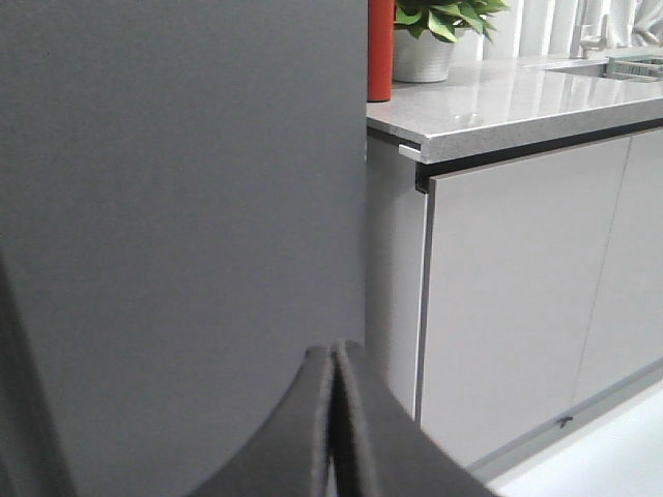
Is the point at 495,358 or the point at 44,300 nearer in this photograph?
the point at 44,300

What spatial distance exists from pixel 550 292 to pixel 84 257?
96.7cm

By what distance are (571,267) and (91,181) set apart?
1008 mm

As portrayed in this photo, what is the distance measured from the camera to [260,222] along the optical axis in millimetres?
667

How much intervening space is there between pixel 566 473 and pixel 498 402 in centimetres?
27.8

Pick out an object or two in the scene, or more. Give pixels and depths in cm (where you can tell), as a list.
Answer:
- potted plant [427,36]
- dark grey panel [177,208]: 60.2 cm
- red cylinder [380,47]

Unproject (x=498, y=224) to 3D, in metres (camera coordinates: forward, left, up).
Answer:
(0.947, -0.316, 0.023)

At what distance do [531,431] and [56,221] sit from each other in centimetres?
125.6

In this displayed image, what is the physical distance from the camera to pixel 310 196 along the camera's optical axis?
692mm

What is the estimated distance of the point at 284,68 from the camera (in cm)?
60.9

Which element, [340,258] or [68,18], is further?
[340,258]

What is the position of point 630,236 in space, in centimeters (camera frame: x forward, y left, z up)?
(121.9, -71.5, 0.0)

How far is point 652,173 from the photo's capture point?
115.4 cm

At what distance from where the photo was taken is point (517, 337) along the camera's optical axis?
1.142m

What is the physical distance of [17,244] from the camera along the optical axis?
1.711 ft

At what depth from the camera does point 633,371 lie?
1.521m

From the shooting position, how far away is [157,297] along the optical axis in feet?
2.044
